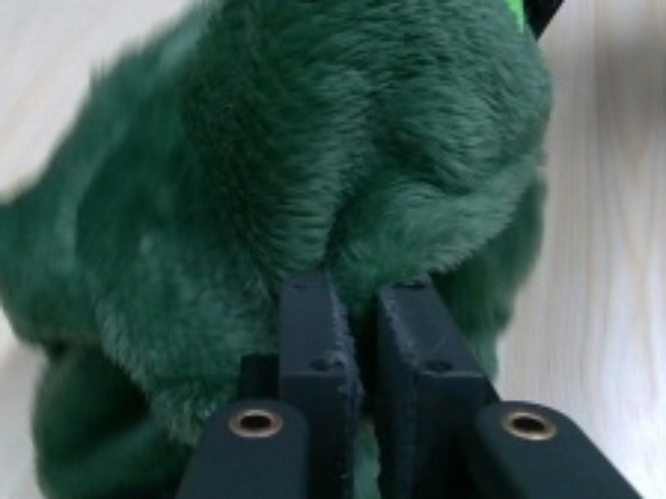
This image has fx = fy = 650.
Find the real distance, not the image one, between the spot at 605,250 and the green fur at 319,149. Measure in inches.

roughly 6.0in

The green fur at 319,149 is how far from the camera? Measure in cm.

roughly 9.5cm

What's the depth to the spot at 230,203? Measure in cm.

roughly 10.1cm

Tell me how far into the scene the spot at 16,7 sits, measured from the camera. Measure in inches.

roughly 13.9in

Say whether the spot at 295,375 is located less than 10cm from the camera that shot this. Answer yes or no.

yes

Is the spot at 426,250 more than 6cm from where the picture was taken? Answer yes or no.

yes

